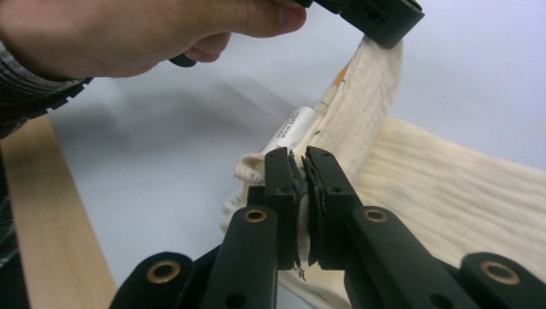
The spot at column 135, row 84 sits 10.8 in from the camera.
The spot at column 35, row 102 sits 7.3 in from the camera.
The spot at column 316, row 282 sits 5.8 in from the camera.
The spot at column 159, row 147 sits 8.5 in from the camera.
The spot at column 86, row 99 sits 10.4 in from the camera.
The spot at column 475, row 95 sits 9.0 in from the camera.
